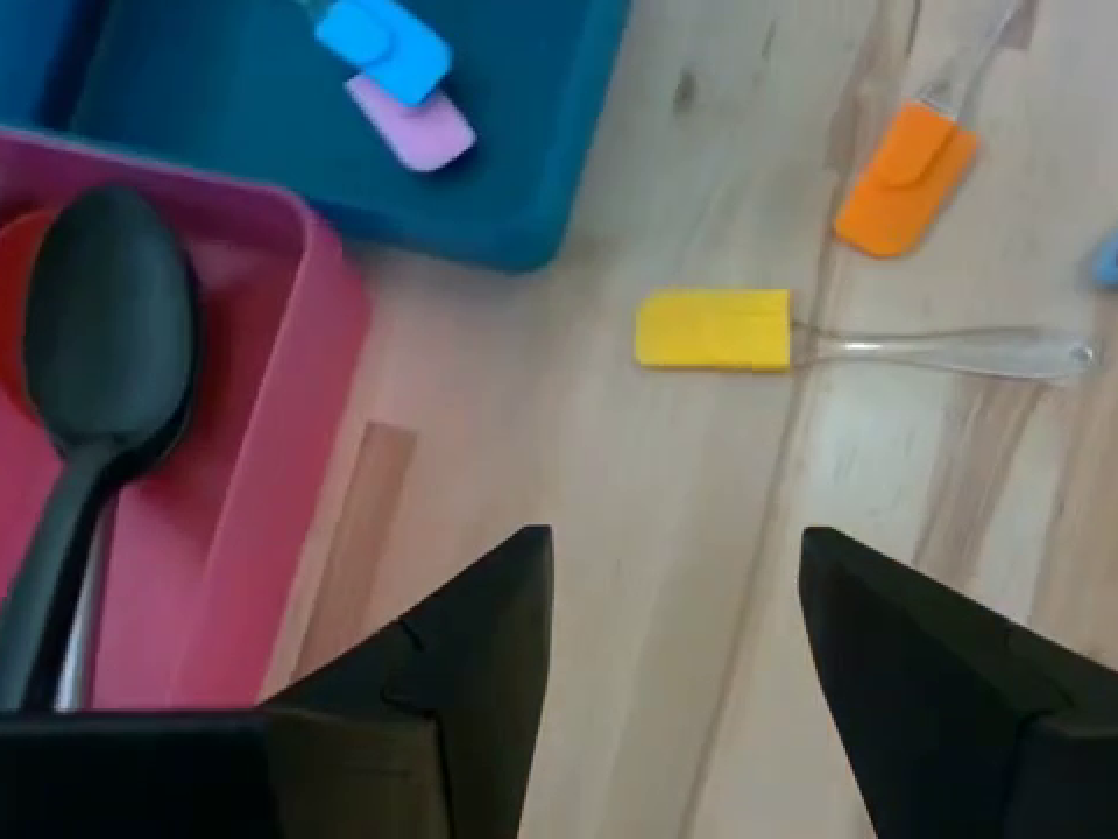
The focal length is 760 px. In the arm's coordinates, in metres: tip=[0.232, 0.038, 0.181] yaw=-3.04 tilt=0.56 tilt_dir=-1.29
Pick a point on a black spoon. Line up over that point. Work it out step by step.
Black spoon: pixel (103, 294)
Going straight down, the gripper lands at: (690, 573)
Offset right in the picture ≈ -0.221 m
Offset up in the picture ≈ 0.104 m
Picture right, in the arm's axes = (cos(yaw), sin(yaw)) = (cos(-3.04), sin(-3.04)) = (-0.995, -0.101)
Picture up, in the arm's axes = (-sin(yaw), cos(yaw)) = (0.101, -0.995)
Move = offset right * picture right + offset up * picture up = -0.221 * (-0.995, -0.101) + 0.104 * (0.101, -0.995) = (0.230, -0.081) m
New position = tip + move = (0.232, 0.038) + (0.230, -0.081) = (0.462, -0.043) m
Length of the move = sqrt(0.230^2 + (-0.081)^2) = 0.244 m
Lined up to begin with (within 0.02 m)? 0.244 >= 0.02, so no
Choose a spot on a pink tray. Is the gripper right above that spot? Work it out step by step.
Pink tray: pixel (301, 304)
Going straight down, the gripper lands at: (690, 573)
Offset right in the picture ≈ -0.128 m
Offset up in the picture ≈ 0.088 m
Picture right, in the arm's axes = (cos(yaw), sin(yaw)) = (cos(-3.04), sin(-3.04)) = (-0.995, -0.101)
Picture up, in the arm's axes = (-sin(yaw), cos(yaw)) = (0.101, -0.995)
Move = offset right * picture right + offset up * picture up = -0.128 * (-0.995, -0.101) + 0.088 * (0.101, -0.995) = (0.136, -0.075) m
New position = tip + move = (0.232, 0.038) + (0.136, -0.075) = (0.368, -0.037) m
Length of the move = sqrt(0.136^2 + (-0.075)^2) = 0.155 m
Lined up (within 0.02 m)? 0.155 >= 0.02, so no
